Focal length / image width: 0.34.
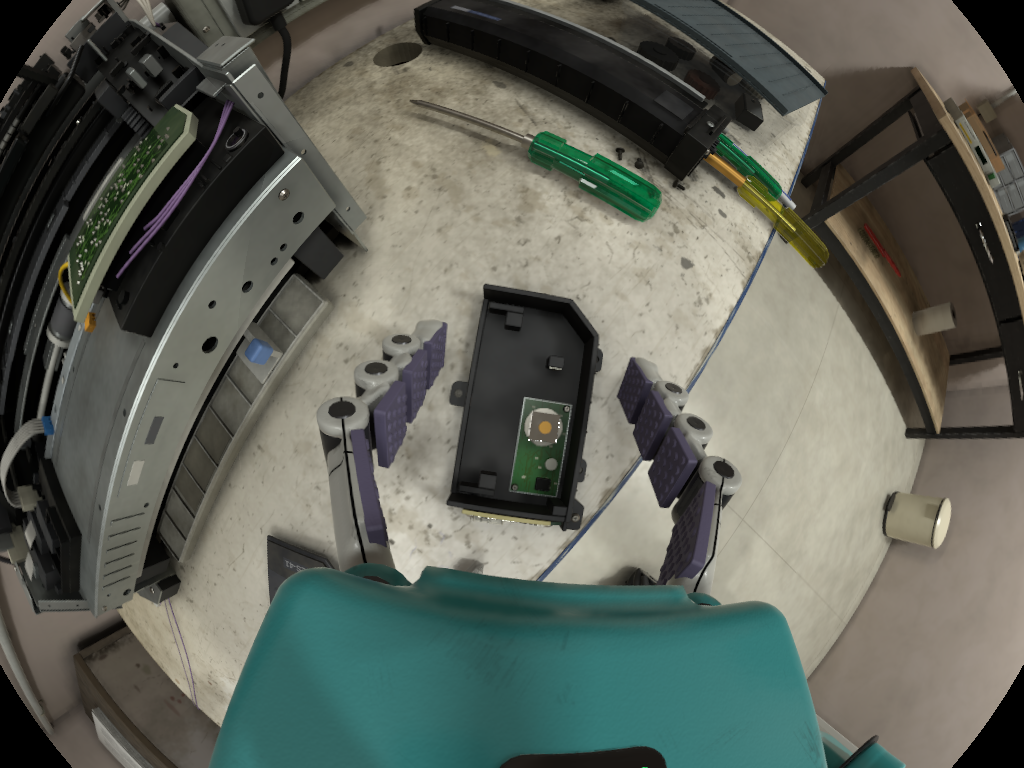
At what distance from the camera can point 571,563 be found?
90.4 centimetres

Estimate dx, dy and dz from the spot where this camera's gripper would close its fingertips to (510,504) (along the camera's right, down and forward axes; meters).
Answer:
(-0.011, 0.064, 0.019)

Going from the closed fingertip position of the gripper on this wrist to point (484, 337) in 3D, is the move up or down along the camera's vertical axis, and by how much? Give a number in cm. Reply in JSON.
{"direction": "up", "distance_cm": 2.0}

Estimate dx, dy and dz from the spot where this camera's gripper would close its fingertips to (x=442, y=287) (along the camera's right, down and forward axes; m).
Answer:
(-0.049, -0.049, 0.038)

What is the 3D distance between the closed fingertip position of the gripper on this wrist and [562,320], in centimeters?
5.0

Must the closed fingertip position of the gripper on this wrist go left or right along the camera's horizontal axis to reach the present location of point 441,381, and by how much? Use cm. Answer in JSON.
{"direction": "left", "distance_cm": 4.8}

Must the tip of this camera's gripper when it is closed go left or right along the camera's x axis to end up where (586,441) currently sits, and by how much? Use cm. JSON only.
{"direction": "right", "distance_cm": 2.9}

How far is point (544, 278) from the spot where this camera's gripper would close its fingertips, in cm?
6.9

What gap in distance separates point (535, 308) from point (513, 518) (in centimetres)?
10.7

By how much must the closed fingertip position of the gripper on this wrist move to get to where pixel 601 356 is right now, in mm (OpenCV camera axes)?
(38, -10, 37)

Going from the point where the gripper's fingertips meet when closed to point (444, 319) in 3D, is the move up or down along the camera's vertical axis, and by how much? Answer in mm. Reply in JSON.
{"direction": "up", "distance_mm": 30}

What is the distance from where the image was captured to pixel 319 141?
192 mm

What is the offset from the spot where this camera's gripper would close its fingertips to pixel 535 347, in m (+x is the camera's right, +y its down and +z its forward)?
(0.002, -0.015, 0.035)

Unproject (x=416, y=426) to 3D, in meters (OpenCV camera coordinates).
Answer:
(-0.050, 0.022, 0.180)

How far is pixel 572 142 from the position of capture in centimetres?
20.1

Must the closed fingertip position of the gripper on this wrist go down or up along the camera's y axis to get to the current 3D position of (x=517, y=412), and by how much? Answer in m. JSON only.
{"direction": "down", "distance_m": 0.019}

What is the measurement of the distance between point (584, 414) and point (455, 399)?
6.6 centimetres

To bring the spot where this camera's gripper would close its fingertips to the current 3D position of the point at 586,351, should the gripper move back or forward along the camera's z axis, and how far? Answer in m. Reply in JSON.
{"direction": "forward", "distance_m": 0.028}

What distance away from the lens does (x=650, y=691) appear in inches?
1.13

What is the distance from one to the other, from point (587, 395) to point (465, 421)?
0.061m
